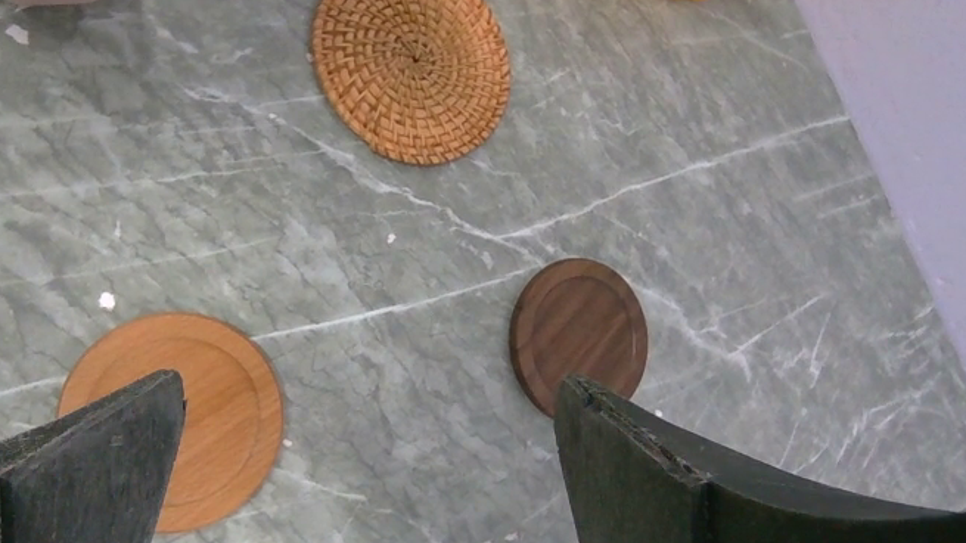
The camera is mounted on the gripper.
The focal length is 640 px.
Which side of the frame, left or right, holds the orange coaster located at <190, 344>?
left

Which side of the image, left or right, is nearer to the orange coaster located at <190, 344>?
left

